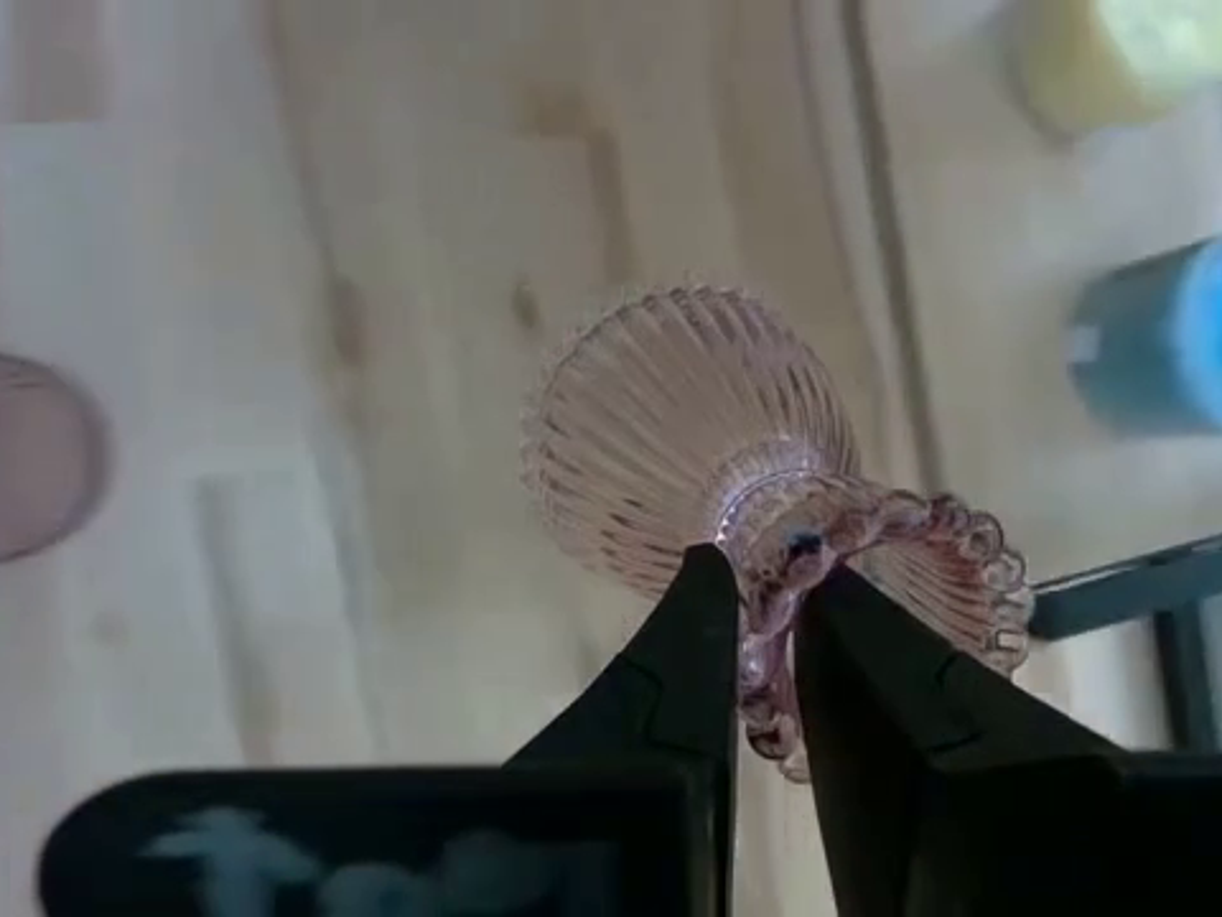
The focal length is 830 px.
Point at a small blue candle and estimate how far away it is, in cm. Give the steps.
Position in the image: (1202, 334)
Edges: (1206, 240), (1206, 431)
Size in the image = 431 - 240 = 191 px
True size: about 4.6 cm
Distance = focal length * true size / size in the image = 830 * 4.6 / 191 = 20.0 cm
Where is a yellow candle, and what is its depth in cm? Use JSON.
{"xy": [1118, 59], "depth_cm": 19.5}
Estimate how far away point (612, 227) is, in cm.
33.7
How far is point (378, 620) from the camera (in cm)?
30.7
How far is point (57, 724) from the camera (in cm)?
27.6
